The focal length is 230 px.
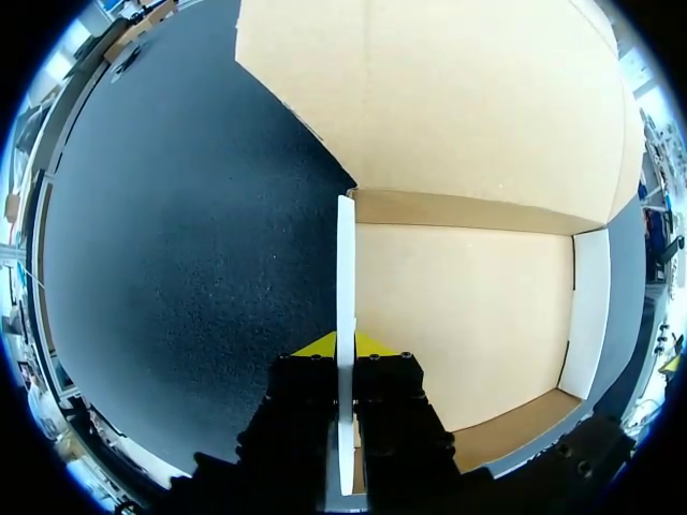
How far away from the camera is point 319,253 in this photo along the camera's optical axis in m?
0.111

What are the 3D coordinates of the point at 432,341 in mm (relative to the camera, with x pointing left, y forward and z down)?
(-46, 107, 48)

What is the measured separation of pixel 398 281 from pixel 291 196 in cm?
7.0

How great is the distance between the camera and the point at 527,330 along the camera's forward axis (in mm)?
108

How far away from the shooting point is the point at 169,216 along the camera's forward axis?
111mm

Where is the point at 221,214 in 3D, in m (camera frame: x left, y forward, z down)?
(0.069, 0.112, -0.021)

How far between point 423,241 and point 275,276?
7.8cm

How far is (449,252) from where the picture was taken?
0.113 m

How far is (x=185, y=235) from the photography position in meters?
0.110

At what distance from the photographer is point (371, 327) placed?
0.108 metres

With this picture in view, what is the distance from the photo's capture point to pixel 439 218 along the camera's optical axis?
0.359 feet

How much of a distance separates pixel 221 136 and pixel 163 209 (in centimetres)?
6.1

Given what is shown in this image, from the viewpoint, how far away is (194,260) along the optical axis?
10.9 cm

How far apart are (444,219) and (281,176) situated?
89 mm

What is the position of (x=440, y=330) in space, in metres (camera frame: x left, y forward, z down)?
(-0.050, 0.108, 0.042)

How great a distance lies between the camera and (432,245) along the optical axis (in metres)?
0.113

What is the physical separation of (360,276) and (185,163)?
0.133m

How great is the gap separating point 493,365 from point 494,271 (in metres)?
0.060
